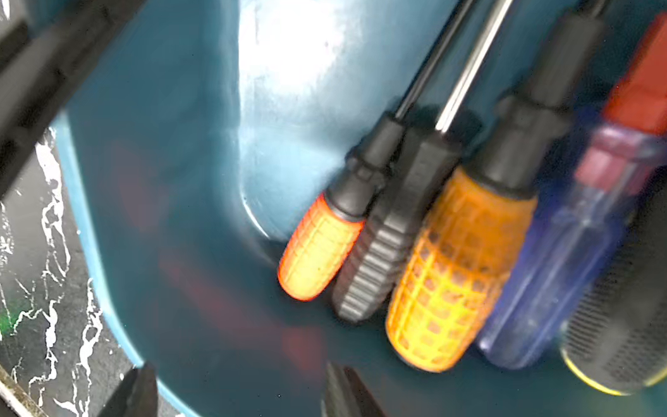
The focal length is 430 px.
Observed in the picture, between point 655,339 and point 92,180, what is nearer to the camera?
point 92,180

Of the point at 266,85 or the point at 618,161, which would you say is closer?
the point at 618,161

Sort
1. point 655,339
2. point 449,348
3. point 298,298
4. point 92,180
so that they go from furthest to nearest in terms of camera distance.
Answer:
point 298,298
point 449,348
point 655,339
point 92,180

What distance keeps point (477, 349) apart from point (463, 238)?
0.049 metres

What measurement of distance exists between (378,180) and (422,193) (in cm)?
1.4

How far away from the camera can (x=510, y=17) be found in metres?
0.121

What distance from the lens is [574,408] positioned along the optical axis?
149 millimetres

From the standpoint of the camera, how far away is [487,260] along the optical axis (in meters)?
0.130

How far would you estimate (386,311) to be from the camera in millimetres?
170

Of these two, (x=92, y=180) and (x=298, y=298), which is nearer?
(x=92, y=180)

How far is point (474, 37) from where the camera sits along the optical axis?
0.415 feet

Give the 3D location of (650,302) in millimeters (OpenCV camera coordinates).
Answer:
(73, 19, 123)

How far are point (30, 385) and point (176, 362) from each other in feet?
0.799

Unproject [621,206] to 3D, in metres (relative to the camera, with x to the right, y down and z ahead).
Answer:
(0.067, -0.002, 0.120)

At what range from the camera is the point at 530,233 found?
0.131 metres

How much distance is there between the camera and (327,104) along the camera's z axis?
0.478 feet

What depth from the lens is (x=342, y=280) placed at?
16.1 centimetres

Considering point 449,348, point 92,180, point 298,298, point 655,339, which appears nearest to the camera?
point 92,180

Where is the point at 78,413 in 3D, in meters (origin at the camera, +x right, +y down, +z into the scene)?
(-0.173, 0.130, 0.278)

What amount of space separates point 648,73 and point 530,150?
27mm

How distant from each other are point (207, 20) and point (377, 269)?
96 mm

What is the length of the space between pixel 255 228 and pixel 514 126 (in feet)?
0.323

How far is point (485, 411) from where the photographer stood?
0.151 meters
